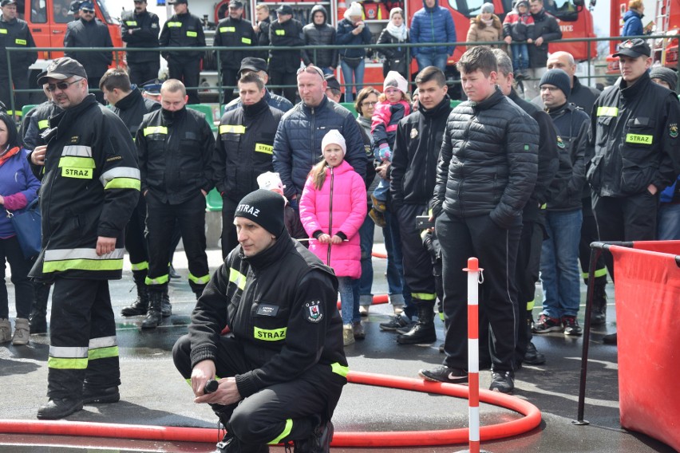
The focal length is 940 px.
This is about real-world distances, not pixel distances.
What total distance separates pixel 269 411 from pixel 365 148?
4343 mm

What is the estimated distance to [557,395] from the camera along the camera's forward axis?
6.45 m

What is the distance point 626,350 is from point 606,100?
289cm

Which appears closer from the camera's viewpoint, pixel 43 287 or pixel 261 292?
pixel 261 292

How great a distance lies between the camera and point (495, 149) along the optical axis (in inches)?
253

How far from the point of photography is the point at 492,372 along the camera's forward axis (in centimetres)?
673

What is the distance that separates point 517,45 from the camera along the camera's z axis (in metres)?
15.5

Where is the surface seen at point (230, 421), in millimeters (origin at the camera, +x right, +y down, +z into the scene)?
(-533, 948, 4559)

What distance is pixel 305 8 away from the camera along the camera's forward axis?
20.4 m

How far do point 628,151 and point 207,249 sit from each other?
7.23 meters

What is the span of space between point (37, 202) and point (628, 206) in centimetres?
505

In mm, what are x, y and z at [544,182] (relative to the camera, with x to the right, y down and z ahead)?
(1540, -333, 7055)

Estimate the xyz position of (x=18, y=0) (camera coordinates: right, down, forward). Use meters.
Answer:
(-7.04, -4.96, 20.56)

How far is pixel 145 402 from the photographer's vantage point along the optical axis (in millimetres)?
6422

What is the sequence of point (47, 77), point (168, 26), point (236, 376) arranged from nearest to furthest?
point (236, 376)
point (47, 77)
point (168, 26)

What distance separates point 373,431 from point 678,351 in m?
1.80

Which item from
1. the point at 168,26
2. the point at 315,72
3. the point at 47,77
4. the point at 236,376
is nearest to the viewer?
the point at 236,376

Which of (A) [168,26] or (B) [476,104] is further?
(A) [168,26]

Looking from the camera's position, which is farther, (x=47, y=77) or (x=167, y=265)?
(x=167, y=265)

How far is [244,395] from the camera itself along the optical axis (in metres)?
4.66

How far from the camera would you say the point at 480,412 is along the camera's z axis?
236 inches

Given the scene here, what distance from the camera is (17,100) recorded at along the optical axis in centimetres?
1500

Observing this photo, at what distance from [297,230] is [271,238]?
3590 mm
